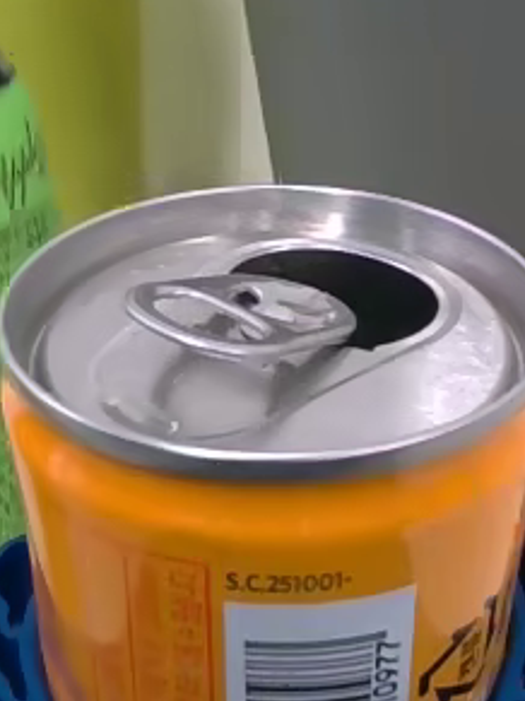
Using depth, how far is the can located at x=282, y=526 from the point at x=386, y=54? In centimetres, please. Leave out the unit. 18.6
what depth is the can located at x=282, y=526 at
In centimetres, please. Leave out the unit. 8.4
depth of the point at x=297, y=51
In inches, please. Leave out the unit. 10.4
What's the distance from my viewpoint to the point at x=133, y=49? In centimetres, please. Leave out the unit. 38.3
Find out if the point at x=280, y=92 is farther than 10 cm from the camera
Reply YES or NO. YES
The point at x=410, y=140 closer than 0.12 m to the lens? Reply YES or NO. NO
